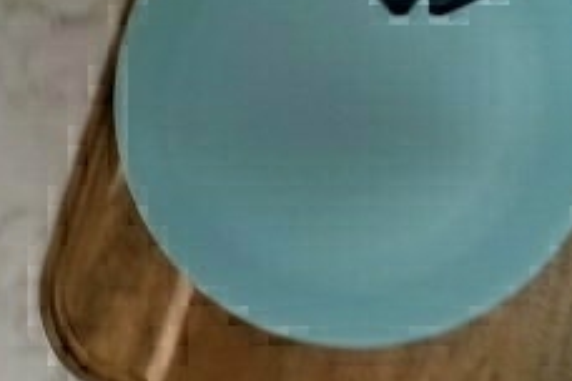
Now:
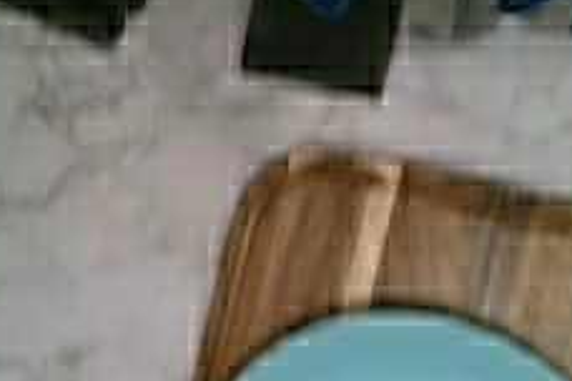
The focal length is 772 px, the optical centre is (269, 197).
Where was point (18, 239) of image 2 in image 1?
out of view
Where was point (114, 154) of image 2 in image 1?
out of view
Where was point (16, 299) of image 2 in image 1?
out of view
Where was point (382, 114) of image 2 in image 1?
out of view
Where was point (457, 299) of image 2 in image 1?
out of view
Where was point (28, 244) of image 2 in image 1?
out of view
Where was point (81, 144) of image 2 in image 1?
out of view
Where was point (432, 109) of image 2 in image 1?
out of view
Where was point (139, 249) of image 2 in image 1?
out of view
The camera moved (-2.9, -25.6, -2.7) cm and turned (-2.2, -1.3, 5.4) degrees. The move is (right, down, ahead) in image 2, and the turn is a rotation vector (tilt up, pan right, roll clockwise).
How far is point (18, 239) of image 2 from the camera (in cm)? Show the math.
In image 1: out of view, so can't triangulate
Depth by eye ≈ 51.2 cm
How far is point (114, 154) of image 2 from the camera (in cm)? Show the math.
In image 1: out of view, so can't triangulate
Depth by eye ≈ 49.5 cm
